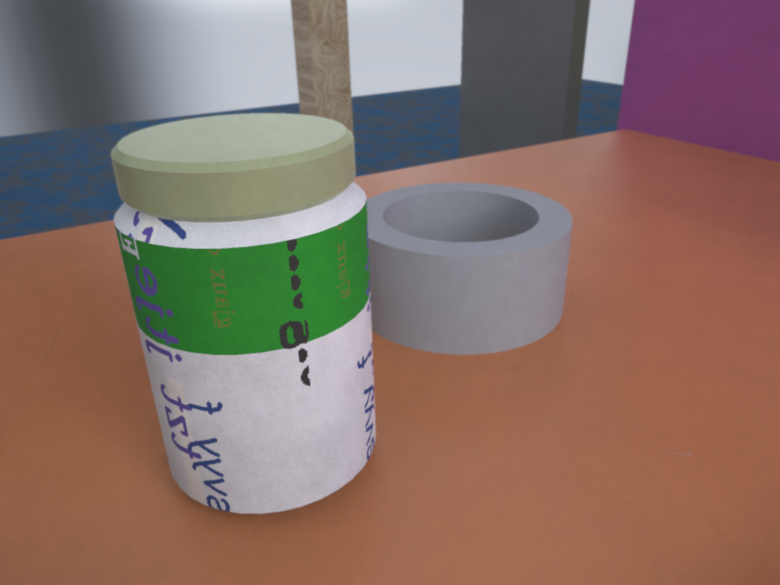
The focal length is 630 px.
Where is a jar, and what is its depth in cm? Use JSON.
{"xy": [252, 303], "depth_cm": 16.1}
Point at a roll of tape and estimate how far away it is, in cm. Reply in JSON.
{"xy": [466, 276], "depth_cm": 26.6}
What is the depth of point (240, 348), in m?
0.167
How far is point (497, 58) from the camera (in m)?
2.454
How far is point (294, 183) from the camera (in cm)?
15.6
